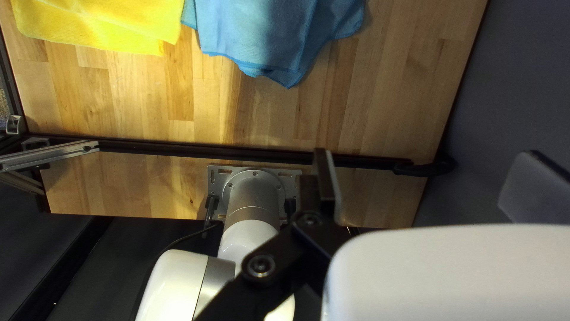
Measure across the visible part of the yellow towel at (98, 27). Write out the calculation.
Real size: about 24.0 cm
Edge pixels: (17, 27), (180, 27)
Size in the image = 180 - 17 = 163 px
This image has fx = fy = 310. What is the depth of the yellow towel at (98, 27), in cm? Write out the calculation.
Depth = focal length * real size / size in the image = 310 * 24.0 / 163 = 45.6 cm
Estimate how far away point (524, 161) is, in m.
0.131
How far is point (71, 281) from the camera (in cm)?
82.8
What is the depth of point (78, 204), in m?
0.623
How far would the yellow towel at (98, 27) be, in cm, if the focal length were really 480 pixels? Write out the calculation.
Depth = focal length * real size / size in the image = 480 * 24.0 / 163 = 70.7 cm
